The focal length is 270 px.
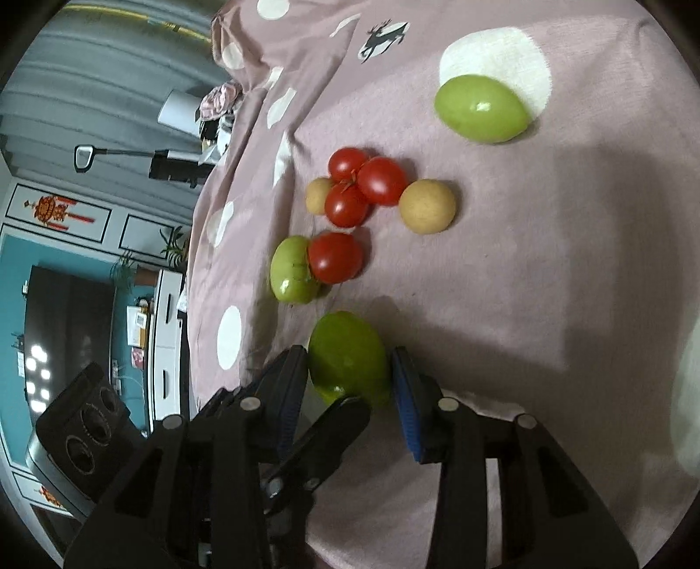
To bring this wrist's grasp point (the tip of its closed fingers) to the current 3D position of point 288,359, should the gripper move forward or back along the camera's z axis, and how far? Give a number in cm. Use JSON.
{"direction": "back", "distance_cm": 2.4}

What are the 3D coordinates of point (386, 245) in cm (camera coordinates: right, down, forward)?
(2.0, -2.2, 14.5)

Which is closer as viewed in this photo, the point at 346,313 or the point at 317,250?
the point at 346,313

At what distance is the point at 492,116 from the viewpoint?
0.088 m

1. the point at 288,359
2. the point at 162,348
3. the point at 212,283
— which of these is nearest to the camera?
the point at 288,359

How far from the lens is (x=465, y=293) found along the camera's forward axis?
10.8 cm

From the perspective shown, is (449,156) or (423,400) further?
(449,156)

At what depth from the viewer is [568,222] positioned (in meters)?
0.077

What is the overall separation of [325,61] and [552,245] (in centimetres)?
34.1

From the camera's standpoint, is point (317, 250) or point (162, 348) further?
point (162, 348)

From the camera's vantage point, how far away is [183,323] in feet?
5.672

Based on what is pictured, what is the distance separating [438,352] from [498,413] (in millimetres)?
39

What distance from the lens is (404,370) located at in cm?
9.7

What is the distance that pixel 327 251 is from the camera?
0.471ft

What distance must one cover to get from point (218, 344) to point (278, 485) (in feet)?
0.810

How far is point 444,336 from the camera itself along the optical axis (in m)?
0.110

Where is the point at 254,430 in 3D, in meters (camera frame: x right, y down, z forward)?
(-0.029, 0.044, 0.068)

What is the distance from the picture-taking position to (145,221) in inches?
68.56

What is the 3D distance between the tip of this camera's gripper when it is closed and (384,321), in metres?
0.025

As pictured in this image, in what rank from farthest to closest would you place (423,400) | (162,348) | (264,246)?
(162,348) > (264,246) > (423,400)

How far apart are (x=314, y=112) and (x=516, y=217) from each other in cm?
18.4

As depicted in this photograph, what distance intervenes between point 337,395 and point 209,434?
0.055 m

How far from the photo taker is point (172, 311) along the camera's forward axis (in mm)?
1691

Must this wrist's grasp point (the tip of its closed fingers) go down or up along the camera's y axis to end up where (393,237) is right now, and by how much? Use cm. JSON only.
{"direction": "up", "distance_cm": 6.2}

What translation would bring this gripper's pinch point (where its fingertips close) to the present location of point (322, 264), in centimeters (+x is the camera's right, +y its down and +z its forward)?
(-1.7, -4.8, 1.6)

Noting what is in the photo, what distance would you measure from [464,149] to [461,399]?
0.399ft

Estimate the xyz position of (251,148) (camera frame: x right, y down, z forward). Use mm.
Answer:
(-149, -206, 344)
